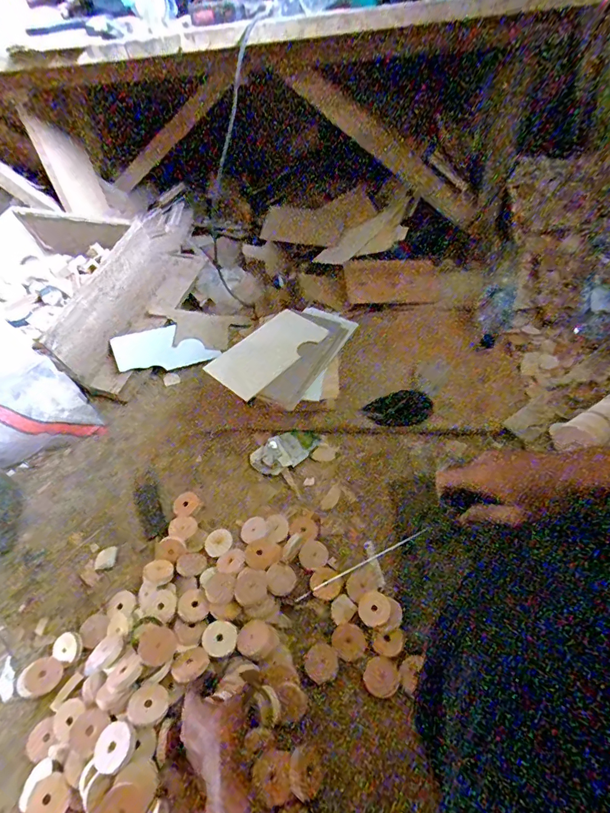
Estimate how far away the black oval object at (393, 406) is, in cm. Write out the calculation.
Endpoints: (362, 410), (433, 407)
Real size ~ 15.6 cm
Apparent size = sqrt((433 - 362)**2 + (410 - 407)**2) = 71 px
Focal length ~ 410 px
Distance = focal length * real size / apparent size = 410 * 15.6 / 71 = 90.1 cm
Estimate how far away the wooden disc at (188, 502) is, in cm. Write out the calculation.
Endpoints: (173, 503), (201, 503)
Real size ~ 5.6 cm
Apparent size = 201 - 173 = 28 px
Distance = focal length * real size / apparent size = 410 * 5.6 / 28 = 82.0 cm
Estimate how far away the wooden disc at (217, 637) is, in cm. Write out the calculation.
Endpoints: (218, 620), (218, 659)
Real size ~ 6.0 cm
Apparent size = 659 - 620 = 39 px
Distance = focal length * real size / apparent size = 410 * 6.0 / 39 = 63.1 cm
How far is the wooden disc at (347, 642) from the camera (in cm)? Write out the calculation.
Endpoints: (349, 622), (349, 662)
Real size ~ 6.2 cm
Apparent size = 662 - 622 = 40 px
Distance = focal length * real size / apparent size = 410 * 6.2 / 40 = 63.5 cm
